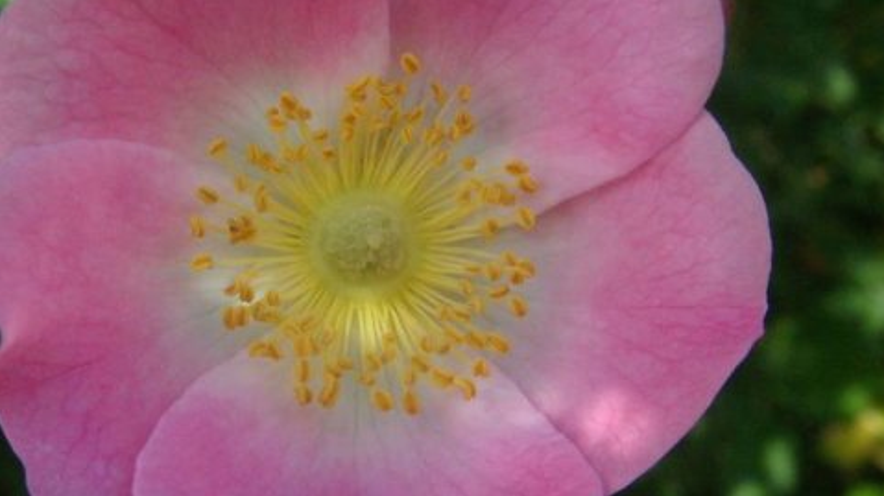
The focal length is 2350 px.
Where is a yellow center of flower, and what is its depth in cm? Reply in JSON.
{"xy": [370, 244], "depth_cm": 14.5}
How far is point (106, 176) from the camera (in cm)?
12.6
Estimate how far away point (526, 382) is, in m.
0.13
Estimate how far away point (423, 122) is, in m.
0.14
